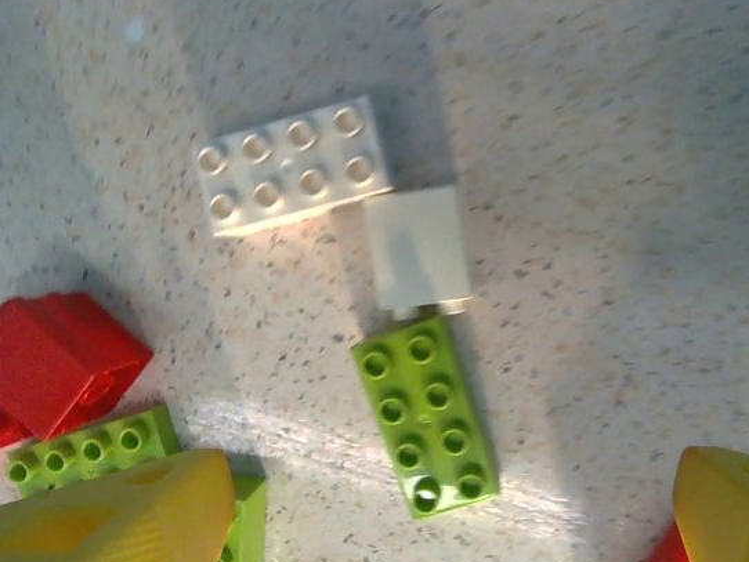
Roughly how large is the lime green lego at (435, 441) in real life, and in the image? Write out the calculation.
True span ~ 6.2 cm
Edges: (396, 330), (458, 505)
Span in pixels = sqrt((458 - 396)**2 + (505 - 330)**2) = 186 px
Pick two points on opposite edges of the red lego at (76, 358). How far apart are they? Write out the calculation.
True span ~ 5.0 cm
Edges: (76, 293), (76, 428)
Span in pixels = 428 - 293 = 135 px
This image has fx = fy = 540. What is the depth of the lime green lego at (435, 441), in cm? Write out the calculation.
Distance = focal length * true span / span in pixels = 540 * 6.2 / 186 = 18.0 cm
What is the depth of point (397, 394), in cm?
17.9
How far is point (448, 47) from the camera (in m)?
0.190
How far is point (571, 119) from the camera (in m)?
0.187
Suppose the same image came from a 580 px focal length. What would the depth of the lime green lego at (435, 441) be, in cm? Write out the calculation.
Distance = focal length * true span / span in pixels = 580 * 6.2 / 186 = 19.3 cm
